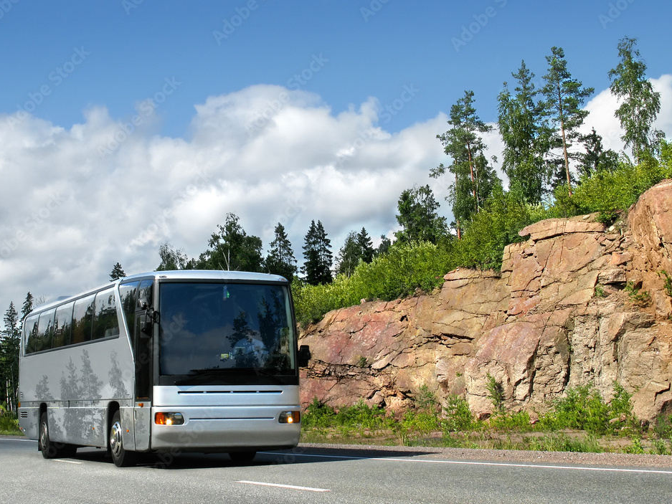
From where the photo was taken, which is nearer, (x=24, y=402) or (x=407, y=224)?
(x=24, y=402)

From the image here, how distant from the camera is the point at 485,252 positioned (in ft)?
97.2

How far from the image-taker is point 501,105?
60.4m

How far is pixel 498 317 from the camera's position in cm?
2791

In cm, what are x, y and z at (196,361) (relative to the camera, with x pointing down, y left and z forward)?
(191, 242, 1284)

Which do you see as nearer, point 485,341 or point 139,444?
point 139,444

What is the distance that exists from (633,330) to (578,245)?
4.14 m

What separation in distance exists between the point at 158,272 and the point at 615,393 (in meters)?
14.9

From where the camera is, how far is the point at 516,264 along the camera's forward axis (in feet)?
90.8

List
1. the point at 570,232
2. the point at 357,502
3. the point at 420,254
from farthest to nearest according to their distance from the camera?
the point at 420,254, the point at 570,232, the point at 357,502

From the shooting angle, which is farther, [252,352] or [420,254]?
[420,254]

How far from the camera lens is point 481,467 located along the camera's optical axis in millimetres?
11596

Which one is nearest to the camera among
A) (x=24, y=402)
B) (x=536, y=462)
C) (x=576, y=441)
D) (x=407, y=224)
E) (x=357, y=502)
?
(x=357, y=502)

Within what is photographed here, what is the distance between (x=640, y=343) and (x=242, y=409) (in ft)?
45.9

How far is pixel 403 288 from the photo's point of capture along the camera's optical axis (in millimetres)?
32848

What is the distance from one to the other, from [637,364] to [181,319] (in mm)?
14520

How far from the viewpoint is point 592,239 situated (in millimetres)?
25224

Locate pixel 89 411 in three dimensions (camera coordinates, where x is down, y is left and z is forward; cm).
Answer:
(329, 509, 1519)

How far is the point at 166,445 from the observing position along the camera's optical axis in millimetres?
12445

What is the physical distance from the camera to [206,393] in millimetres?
12726

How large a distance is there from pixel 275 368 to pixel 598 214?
16255 millimetres

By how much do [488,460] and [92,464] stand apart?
7852 mm

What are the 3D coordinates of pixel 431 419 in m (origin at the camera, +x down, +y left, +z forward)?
(5.94, -3.38, 26.21)
